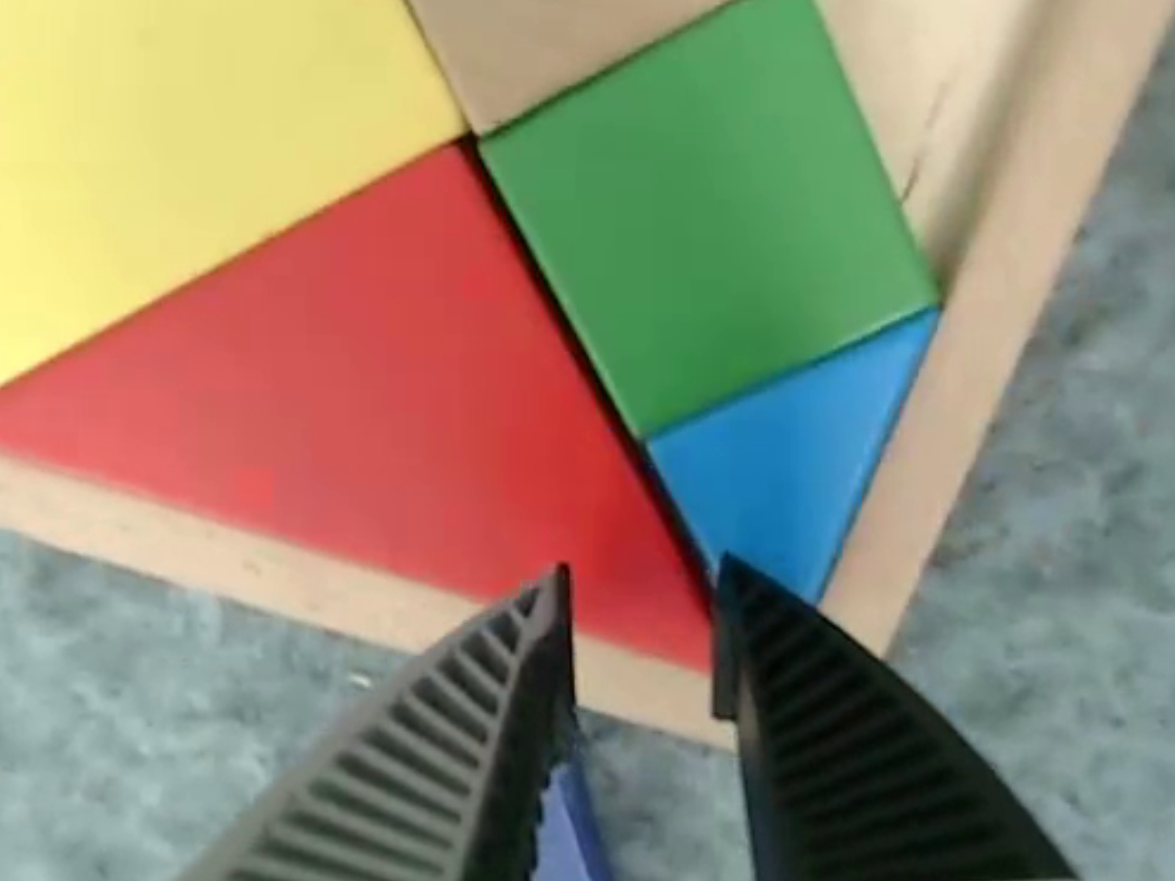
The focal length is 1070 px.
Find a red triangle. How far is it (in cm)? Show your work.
Location: (338, 404)
Edges: (324, 548), (447, 149)
Size in the image = √((447 - 324)² + (548 - 149)²) = 418 px
Physical size ≈ 4.7 cm
Depth = focal length × physical size / size in the image = 1070 × 4.7 / 418 = 12.0 cm
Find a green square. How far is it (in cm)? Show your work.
Location: (703, 205)
Edges: (553, 291), (867, 134)
Size in the image = √((867 - 553)² + (291 - 134)²) = 351 px
Physical size ≈ 3.5 cm
Depth = focal length × physical size / size in the image = 1070 × 3.5 / 351 = 10.7 cm
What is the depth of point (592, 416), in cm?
11.6
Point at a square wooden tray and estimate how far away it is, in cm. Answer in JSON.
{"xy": [1031, 286], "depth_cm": 11.0}
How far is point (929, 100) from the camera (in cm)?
11.2
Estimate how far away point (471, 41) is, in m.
0.10
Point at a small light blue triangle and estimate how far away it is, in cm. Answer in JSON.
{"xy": [798, 454], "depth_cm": 11.6}
